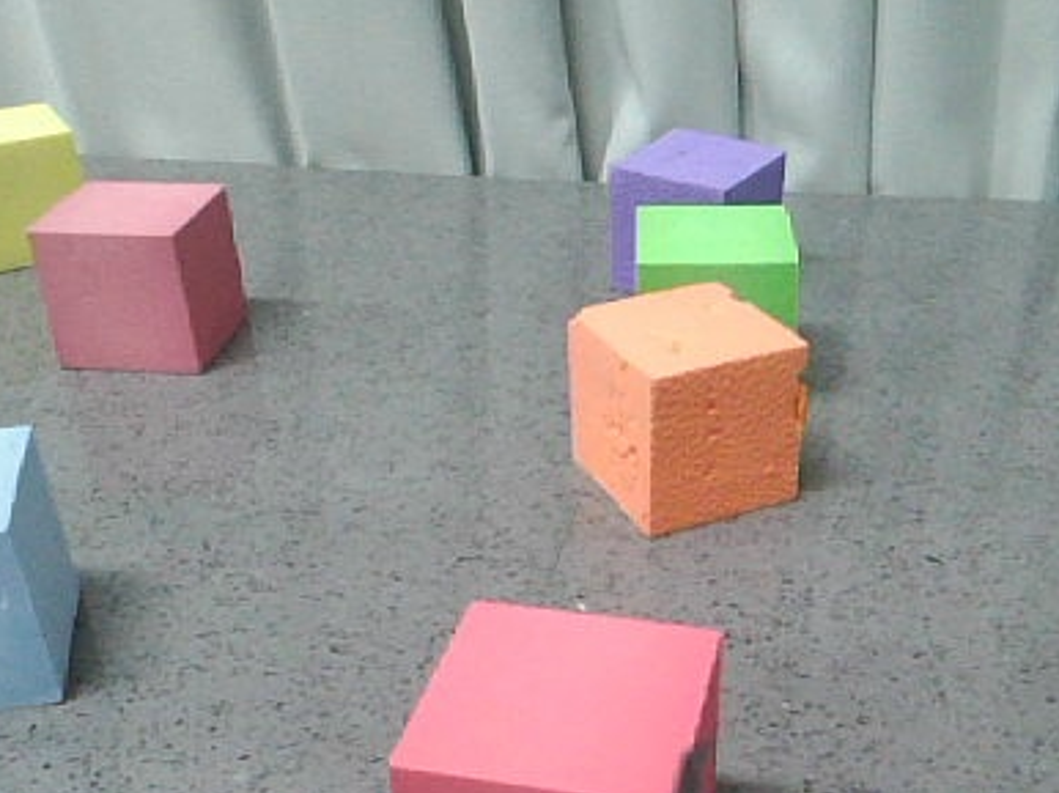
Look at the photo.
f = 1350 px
Query: How broad is the pink cube @ (x=138, y=256)?
a: 14.9cm
b: 27.0cm
c: 4.5cm
d: 8.2cm
Result: d
Query: how far is the pink cube @ (x=138, y=256) from the purple cube @ (x=687, y=166) in real life
a: 23.5cm
b: 7.1cm
c: 3.9cm
d: 12.9cm
Result: a
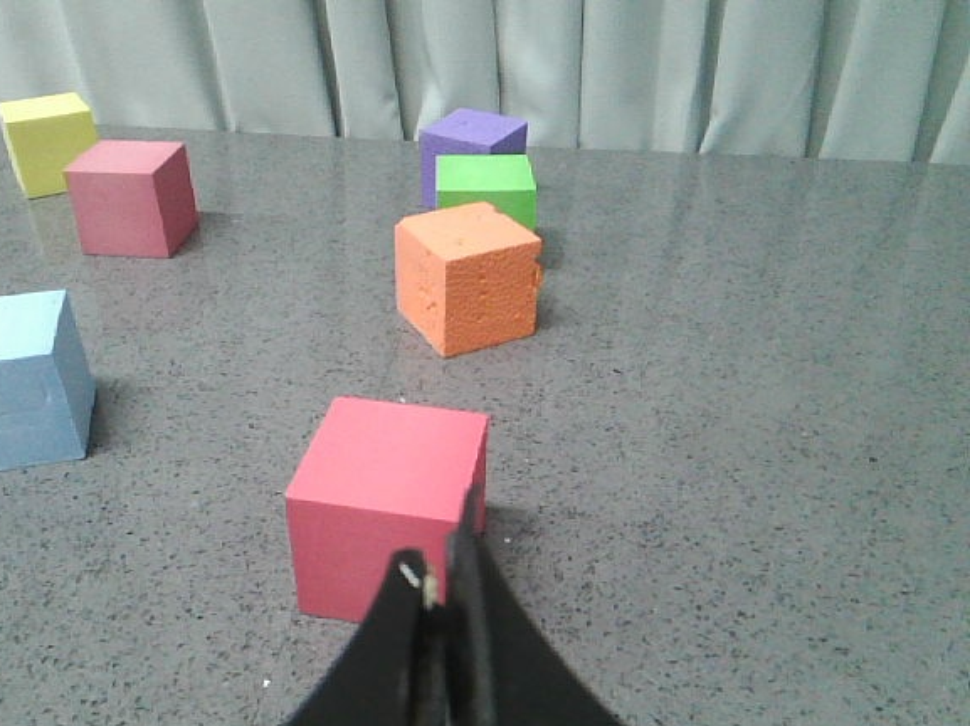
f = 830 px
Query: how far is the purple cube @ (x=468, y=130) from the pink cube @ (x=131, y=185) in real life
a: 33.3cm
b: 23.6cm
Result: b
